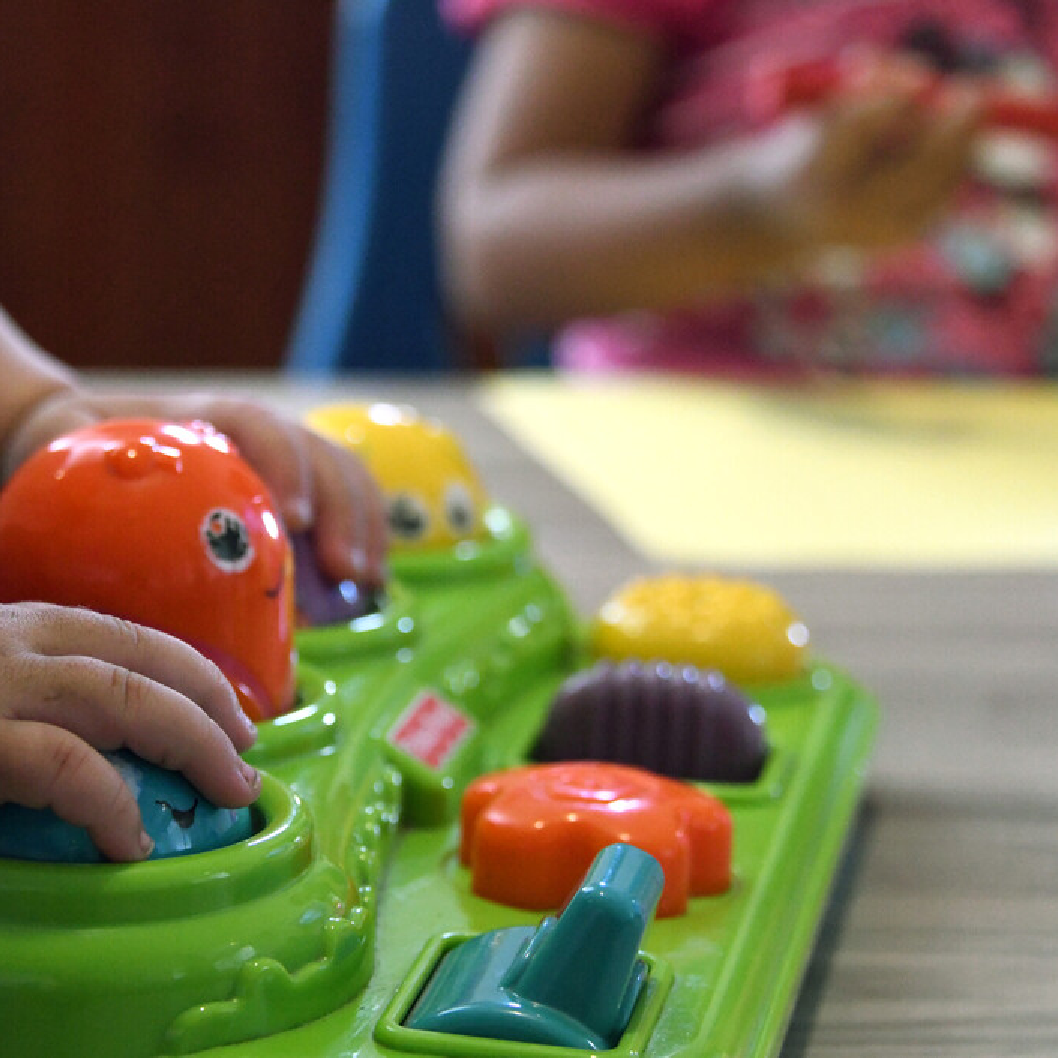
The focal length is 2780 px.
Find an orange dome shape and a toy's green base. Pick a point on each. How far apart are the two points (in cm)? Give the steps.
Orange dome shape: at (153, 544), depth ~ 49.4 cm
Toy's green base: at (330, 877), depth ~ 47.0 cm
Gap across the image ~ 6.4 cm
Depth gap = 49.4 - 47.0 = 2.4 cm
Total distance = sqrt(gap across the image**2 + depth gap**2) = sqrt(6.4**2 + 2.4**2) = 6.8 cm
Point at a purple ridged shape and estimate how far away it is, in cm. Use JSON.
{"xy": [656, 722], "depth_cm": 57.3}
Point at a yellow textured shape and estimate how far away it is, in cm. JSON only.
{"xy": [703, 626], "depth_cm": 63.6}
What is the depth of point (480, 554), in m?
0.65
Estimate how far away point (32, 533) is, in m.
0.50
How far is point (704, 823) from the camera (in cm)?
51.4
